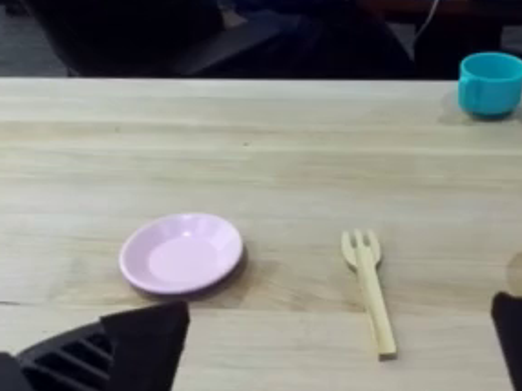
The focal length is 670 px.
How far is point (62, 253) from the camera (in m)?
0.452
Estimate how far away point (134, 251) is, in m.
0.438
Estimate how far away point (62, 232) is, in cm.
46.8
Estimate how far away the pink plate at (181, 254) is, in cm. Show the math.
True size ≈ 7.8 cm
Edges: (119, 258), (241, 249)
Apparent size = sqrt((241 - 119)^2 + (258 - 249)^2) = 122 px
Depth = focal length * true size / apparent size = 670 * 7.8 / 122 = 42.8 cm
